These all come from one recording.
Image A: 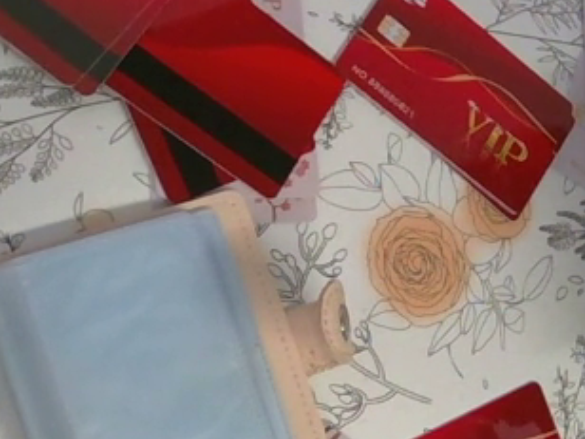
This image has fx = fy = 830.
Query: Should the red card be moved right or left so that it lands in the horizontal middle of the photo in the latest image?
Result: left
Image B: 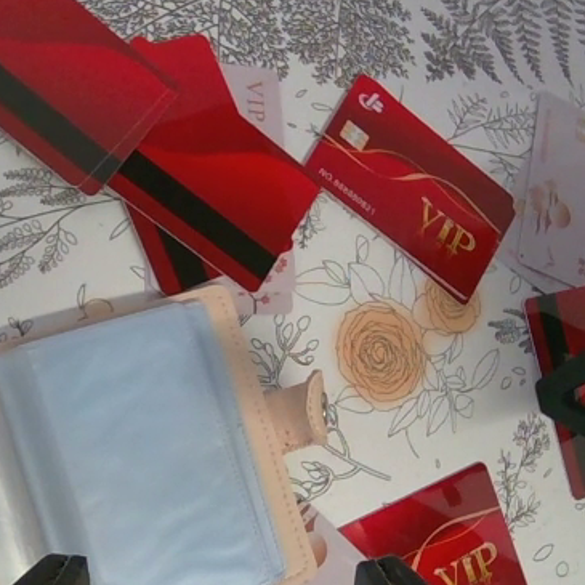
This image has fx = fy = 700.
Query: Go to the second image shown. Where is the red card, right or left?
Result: right
